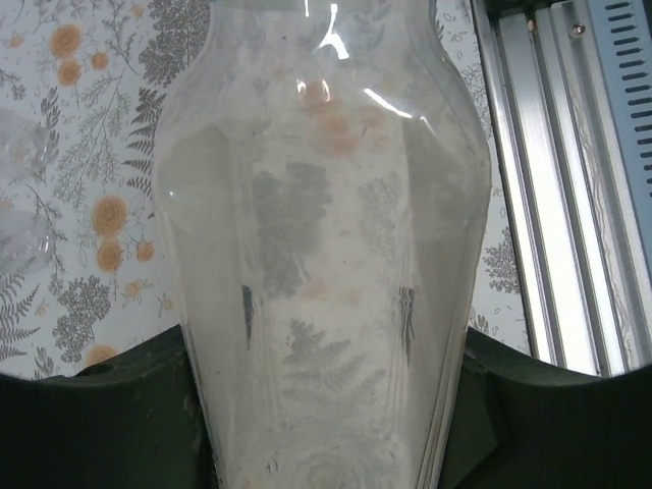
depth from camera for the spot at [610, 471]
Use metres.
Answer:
Approx. 0.041 metres
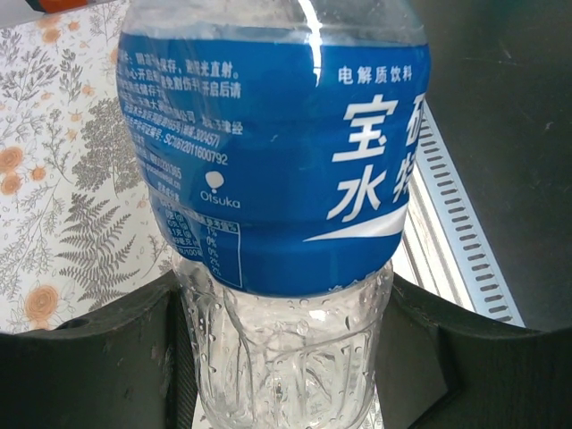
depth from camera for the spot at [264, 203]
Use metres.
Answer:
Approx. 0.060 metres
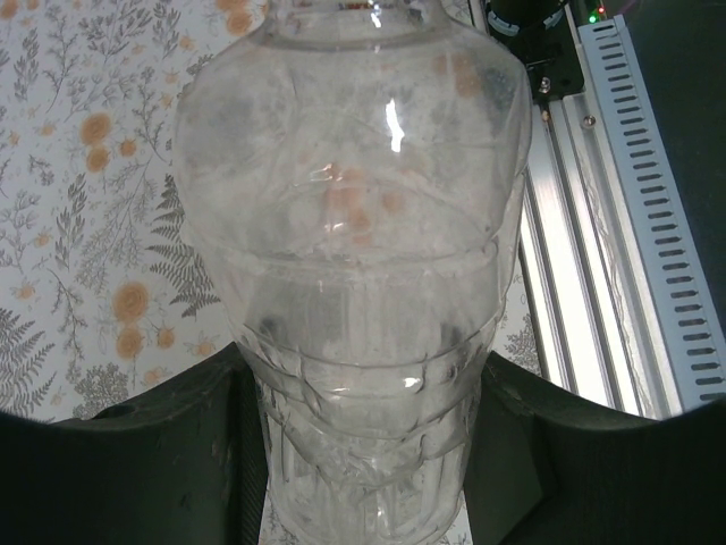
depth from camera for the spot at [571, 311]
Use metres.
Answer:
Approx. 0.356 metres
